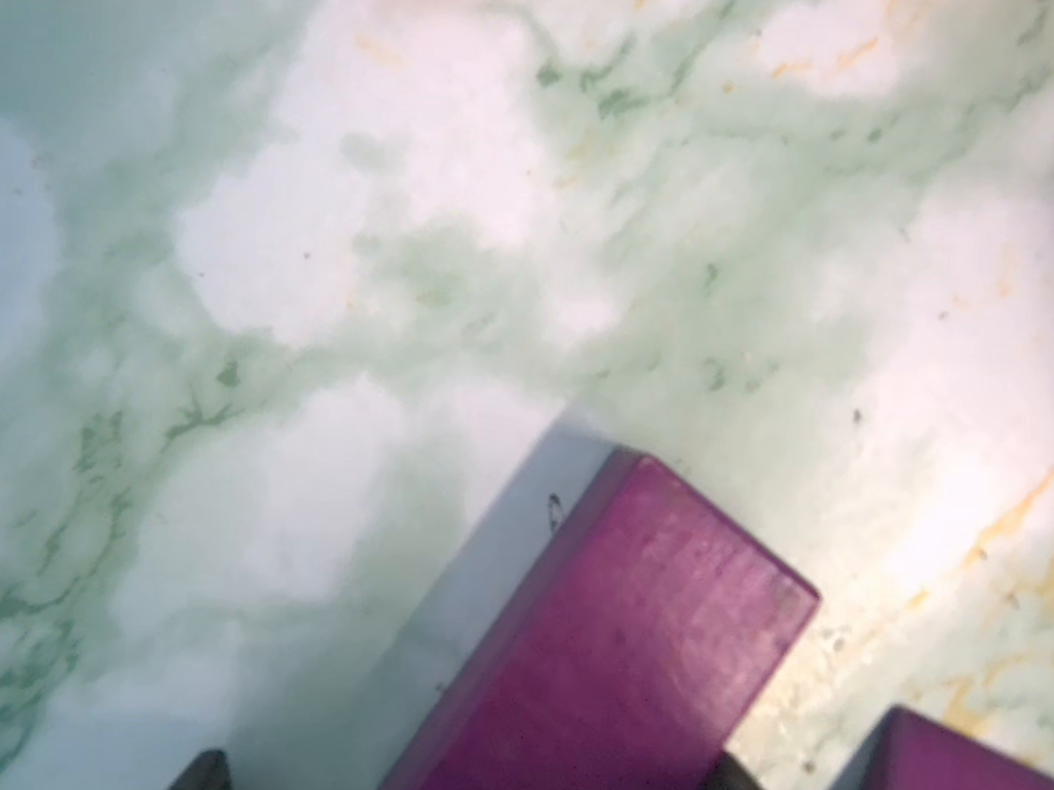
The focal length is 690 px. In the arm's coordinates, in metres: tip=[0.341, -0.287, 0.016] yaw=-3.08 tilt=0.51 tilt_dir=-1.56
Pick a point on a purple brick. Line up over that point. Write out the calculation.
Purple brick: pixel (545, 779)
Spot straight below the gripper: (451, 786)
Gap right in the picture ≈ 0.011 m
Gap up in the picture ≈ 0.005 m
Picture right, in the arm's axes = (cos(yaw), sin(yaw)) = (cos(-3.08), sin(-3.08)) = (-0.998, -0.062)
Picture up, in the arm's axes = (-sin(yaw), cos(yaw)) = (0.062, -0.998)
Move = gap right * picture right + gap up * picture up = 0.011 * (-0.998, -0.062) + 0.005 * (0.062, -0.998) = (-0.011, -0.006) m
Target = tip + move = (0.341, -0.287) + (-0.011, -0.006) = (0.330, -0.293) m
Distance to move = sqrt((-0.011)^2 + (-0.006)^2) = 0.013 m
Lined up before moving (within 0.02 m)? 0.013 < 0.02, so yes
